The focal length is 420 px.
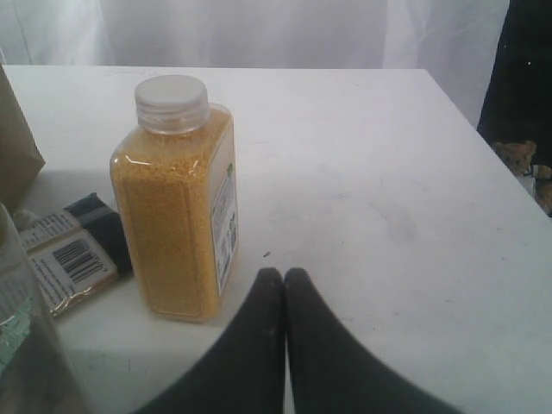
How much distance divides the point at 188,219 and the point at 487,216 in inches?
11.68

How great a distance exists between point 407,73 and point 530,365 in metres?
0.511

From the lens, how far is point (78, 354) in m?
0.285

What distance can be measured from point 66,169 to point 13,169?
0.073 metres

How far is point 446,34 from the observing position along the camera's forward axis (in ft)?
2.383

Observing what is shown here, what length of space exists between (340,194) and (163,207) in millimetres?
227

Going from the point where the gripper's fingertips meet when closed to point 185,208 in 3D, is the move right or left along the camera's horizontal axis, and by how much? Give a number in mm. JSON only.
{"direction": "left", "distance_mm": 53}

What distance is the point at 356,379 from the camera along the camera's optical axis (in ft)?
0.218

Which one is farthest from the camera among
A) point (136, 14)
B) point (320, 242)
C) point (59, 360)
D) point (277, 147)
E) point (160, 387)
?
point (136, 14)

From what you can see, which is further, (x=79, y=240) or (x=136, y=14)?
(x=136, y=14)

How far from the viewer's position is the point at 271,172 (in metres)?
0.460

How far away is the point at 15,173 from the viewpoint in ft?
1.275

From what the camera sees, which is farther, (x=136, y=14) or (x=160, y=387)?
(x=136, y=14)

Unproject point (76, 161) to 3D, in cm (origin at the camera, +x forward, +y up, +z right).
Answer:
(46.7, 2.9, -21.7)

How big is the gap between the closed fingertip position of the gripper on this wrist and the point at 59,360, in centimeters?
16.5

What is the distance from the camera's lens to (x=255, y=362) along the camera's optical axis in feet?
0.241

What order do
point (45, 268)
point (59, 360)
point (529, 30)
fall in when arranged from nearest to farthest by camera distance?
1. point (59, 360)
2. point (45, 268)
3. point (529, 30)

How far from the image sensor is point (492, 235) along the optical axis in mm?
383

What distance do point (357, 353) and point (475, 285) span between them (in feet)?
0.989

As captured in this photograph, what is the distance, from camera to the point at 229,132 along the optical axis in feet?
0.926

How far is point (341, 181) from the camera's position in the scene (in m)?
0.447

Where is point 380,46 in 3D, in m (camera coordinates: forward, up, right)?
(0.746, 0.249, 0.183)

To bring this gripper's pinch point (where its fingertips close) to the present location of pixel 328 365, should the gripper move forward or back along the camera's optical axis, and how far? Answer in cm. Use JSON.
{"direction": "back", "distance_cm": 4.9}

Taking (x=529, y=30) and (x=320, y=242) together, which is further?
(x=529, y=30)

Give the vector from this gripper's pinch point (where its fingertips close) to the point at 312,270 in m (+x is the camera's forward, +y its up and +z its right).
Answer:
(0.227, -0.033, 0.029)

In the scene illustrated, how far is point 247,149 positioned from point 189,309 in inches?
9.55

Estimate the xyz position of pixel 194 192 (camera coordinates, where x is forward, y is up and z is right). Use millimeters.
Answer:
(237, -2, -45)
